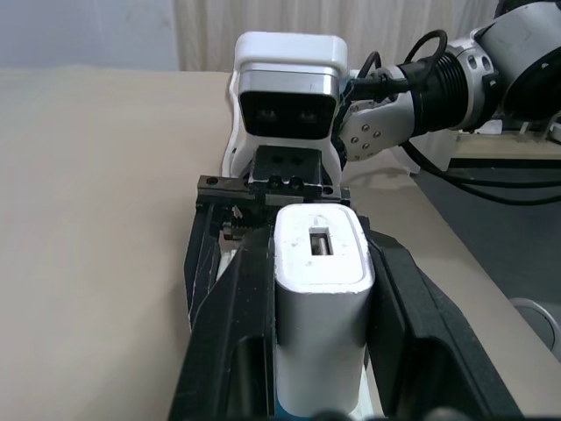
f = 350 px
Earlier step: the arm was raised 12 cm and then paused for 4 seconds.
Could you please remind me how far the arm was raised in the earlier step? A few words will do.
It was raised 12 cm.
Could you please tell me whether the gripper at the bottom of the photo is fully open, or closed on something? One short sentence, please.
The gripper is closed on a white object.
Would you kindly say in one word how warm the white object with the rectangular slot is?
Unknown
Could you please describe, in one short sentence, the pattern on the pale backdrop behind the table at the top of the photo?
It has faint vertical streaks, like light wood grain.
Please report the distance between the lens and the small white rectangular plastic charger at (319, 289). [cm] Answer in JSON.
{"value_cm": 7.0}
